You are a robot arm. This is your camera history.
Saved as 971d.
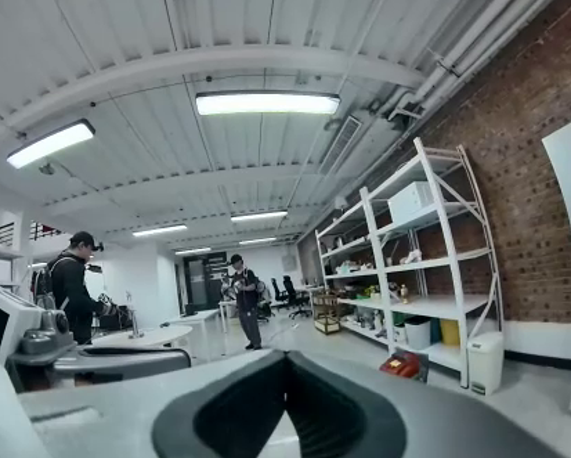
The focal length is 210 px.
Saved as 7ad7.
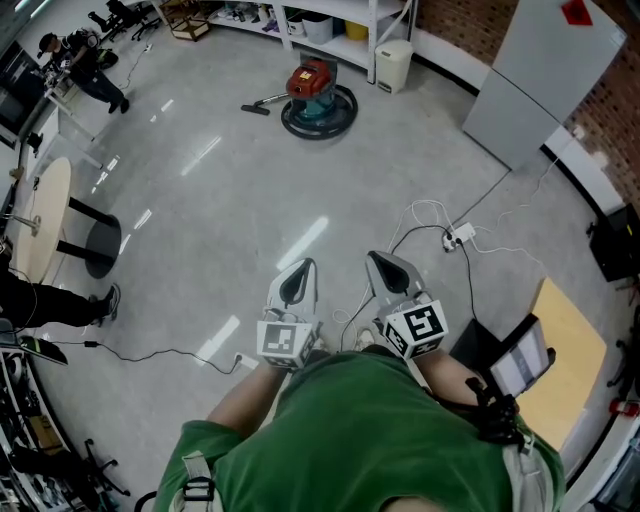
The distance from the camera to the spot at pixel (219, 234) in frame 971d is 18.5 ft.
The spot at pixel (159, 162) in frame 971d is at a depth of 8.6 ft.
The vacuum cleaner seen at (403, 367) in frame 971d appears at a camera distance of 3.4 ft.
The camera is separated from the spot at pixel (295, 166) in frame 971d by 10.9 ft.
